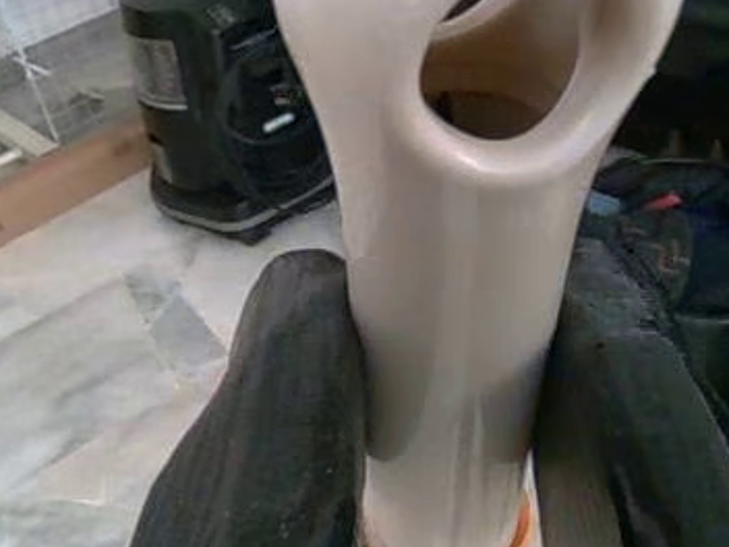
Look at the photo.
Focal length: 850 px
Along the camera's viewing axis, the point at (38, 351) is 125.1 centimetres out.
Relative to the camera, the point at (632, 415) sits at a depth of 7.0 centimetres.
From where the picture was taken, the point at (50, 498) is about 104.6 centimetres away.
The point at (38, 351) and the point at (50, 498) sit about 27.8 centimetres from each other.
